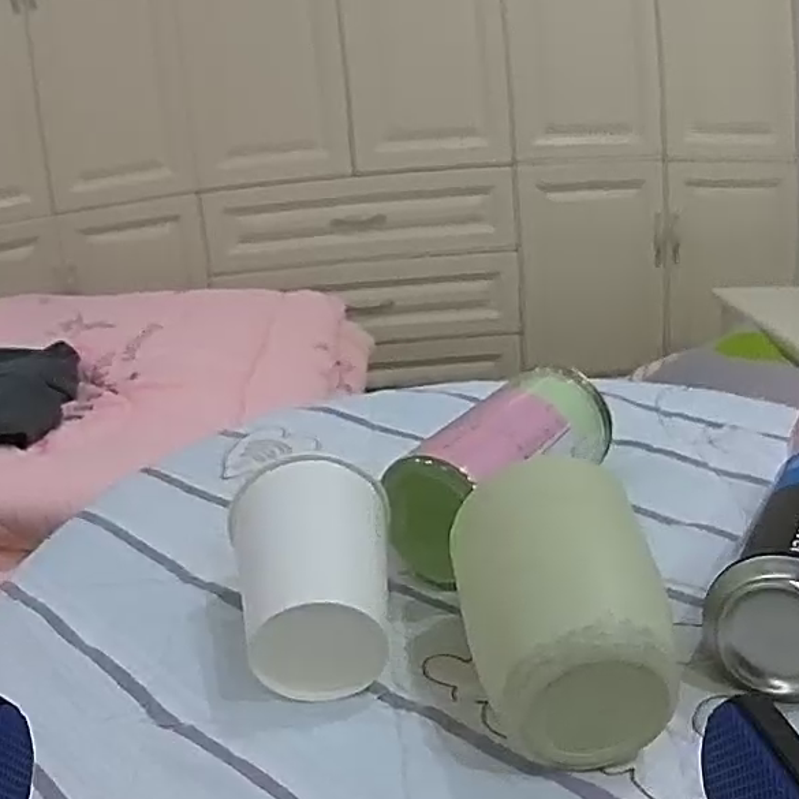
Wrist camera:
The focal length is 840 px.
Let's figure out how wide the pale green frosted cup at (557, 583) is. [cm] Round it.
7 cm
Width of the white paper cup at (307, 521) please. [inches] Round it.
2 in
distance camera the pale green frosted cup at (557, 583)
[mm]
265 mm
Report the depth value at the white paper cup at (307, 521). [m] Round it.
0.33 m
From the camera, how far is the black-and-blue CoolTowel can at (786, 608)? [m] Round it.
0.26 m
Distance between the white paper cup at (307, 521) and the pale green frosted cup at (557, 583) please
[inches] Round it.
4 in
